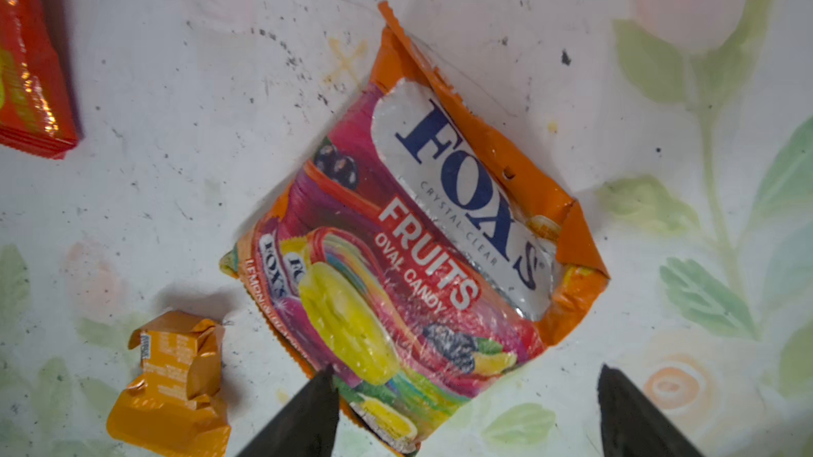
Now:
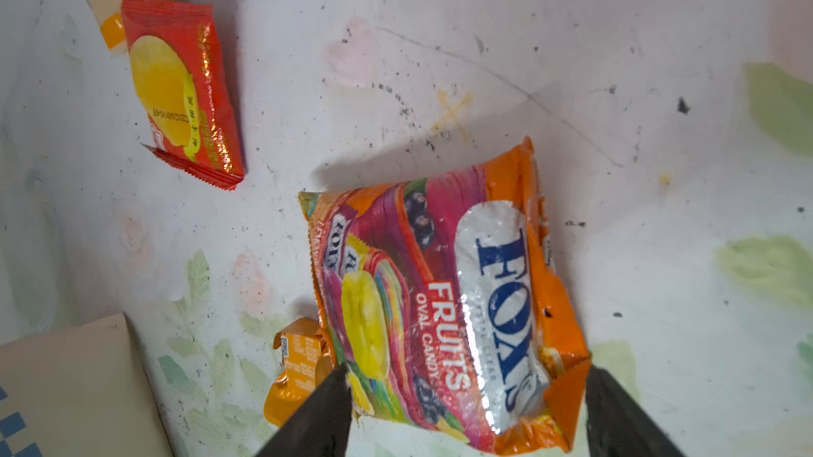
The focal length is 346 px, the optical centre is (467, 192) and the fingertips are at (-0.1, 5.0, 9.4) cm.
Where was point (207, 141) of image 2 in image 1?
[16, 93]
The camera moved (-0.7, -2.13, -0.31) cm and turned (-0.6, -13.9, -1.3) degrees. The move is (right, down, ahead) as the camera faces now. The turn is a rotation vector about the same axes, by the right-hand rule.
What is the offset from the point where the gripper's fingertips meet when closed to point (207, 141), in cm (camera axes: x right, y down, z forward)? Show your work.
Match in image 1: (16, 93)
Lens distortion: small
With the camera's turn undone = (16, 93) rotated by (0.6, 13.9, 1.3) degrees = (192, 104)
Parallax in y = 104 − 141 = -37 px
Pixels from centre = 104 − 192 = -88 px
Depth = (focal length × move down − pixels from centre × move ahead) / parallax = (346 × (-2.13) − (-88) × (-0.31)) / (-37) = (-736.98 − 27.28) / (-37) = -764.26 / (-37) = 20.7 cm
Right of the camera ≈ -15.5 cm
Down from the camera ≈ -2.9 cm
From the fingertips = (right, down, depth) − fingertips = (-15.5, -2.9, 20.7) − (-0.1, 5.0, 9.4) = (-15.4, -7.9, 11.3) cm
Would closing now pinch that exact spot? no
